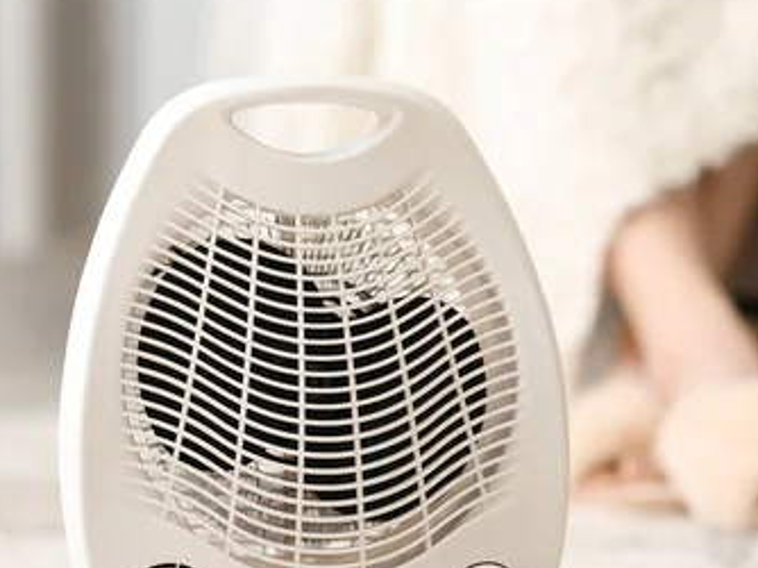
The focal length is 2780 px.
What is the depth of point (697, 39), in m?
1.976
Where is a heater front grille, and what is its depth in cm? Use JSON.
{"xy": [316, 382], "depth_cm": 120.8}
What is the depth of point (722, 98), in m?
1.964
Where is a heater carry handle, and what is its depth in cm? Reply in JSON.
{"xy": [323, 166], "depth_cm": 120.0}
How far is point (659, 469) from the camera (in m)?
1.873
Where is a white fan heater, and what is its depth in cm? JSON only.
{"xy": [312, 405], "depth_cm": 119.7}
